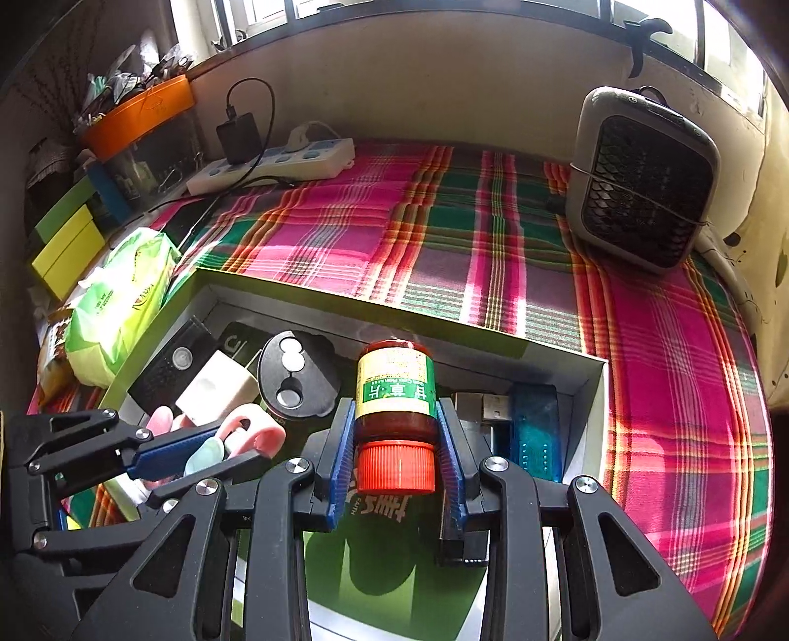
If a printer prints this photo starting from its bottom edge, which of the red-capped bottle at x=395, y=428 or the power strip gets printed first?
the red-capped bottle

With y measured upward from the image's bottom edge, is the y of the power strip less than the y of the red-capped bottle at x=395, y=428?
no

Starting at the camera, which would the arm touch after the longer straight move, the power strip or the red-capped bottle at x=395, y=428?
the power strip

